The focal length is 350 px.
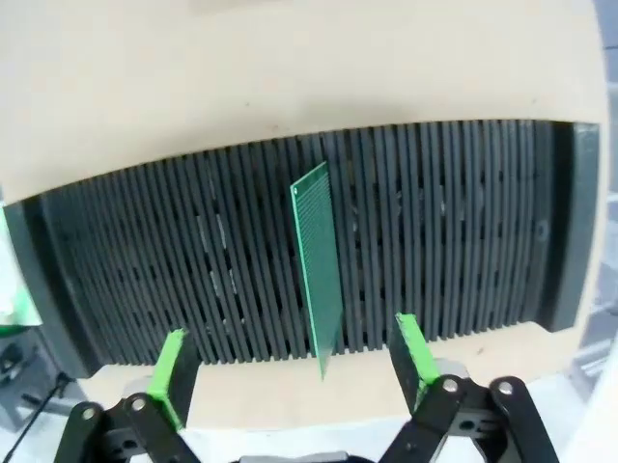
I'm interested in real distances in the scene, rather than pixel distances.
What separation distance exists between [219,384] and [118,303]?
120 mm

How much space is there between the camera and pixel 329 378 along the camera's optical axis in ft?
0.990

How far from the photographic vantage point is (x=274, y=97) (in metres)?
0.228

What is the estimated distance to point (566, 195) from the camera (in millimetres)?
208

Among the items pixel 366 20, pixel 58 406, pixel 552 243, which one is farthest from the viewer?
pixel 58 406

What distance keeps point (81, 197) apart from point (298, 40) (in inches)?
7.94

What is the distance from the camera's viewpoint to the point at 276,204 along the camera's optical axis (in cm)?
23.2

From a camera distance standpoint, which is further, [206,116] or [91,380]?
[91,380]

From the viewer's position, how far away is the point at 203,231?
0.238m

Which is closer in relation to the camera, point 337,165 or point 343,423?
point 337,165

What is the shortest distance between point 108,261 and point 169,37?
7.16 inches

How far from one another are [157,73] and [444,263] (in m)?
0.256

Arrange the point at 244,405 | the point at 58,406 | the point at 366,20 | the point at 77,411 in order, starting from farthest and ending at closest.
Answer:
the point at 58,406 > the point at 244,405 > the point at 366,20 > the point at 77,411

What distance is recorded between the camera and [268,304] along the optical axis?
0.259m

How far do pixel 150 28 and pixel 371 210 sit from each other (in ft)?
0.704

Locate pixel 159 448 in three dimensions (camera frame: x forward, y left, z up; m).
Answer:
(0.070, 0.038, -0.052)

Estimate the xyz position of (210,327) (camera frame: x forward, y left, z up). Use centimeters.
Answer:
(26.6, 8.2, -7.1)

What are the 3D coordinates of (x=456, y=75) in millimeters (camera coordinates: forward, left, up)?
(218, -105, 119)

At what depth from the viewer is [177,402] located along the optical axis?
3.99 inches

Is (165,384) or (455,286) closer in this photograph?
(165,384)

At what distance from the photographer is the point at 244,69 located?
0.726 ft

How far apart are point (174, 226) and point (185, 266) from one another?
0.032 meters

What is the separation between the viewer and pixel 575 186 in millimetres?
200
